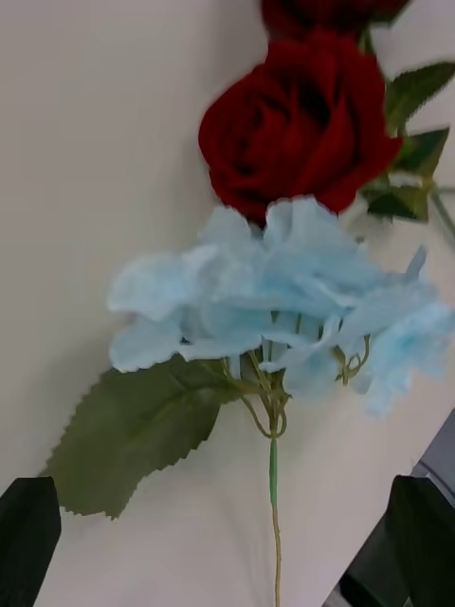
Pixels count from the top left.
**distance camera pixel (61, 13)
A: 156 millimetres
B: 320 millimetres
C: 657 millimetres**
A: 156 millimetres

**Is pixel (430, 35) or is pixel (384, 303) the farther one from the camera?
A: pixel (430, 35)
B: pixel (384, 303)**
A: pixel (430, 35)

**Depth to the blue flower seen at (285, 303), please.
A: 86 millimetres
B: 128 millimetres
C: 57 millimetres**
B: 128 millimetres

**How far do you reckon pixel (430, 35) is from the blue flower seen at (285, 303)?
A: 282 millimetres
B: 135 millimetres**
A: 282 millimetres

